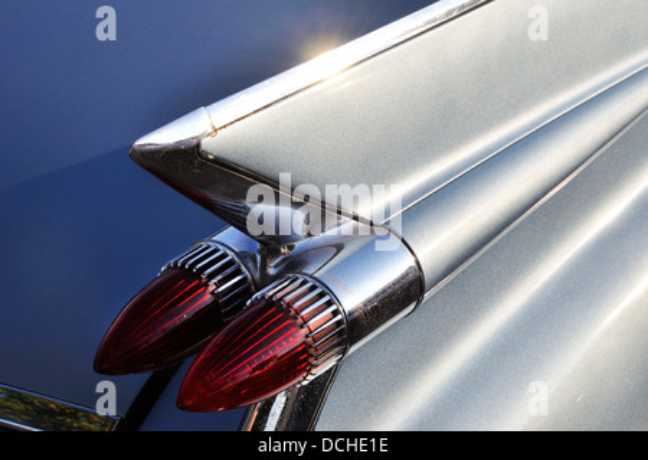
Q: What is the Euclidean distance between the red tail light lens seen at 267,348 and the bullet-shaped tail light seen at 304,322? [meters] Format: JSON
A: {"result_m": 0.037}
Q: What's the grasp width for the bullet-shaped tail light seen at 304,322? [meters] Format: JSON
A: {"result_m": 0.098}
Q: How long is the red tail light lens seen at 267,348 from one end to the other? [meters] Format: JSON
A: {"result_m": 0.153}
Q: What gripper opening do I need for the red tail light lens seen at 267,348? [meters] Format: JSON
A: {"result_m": 0.073}
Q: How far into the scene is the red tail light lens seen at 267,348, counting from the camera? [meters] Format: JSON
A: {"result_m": 0.753}
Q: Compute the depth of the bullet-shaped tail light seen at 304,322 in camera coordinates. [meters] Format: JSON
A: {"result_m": 0.756}
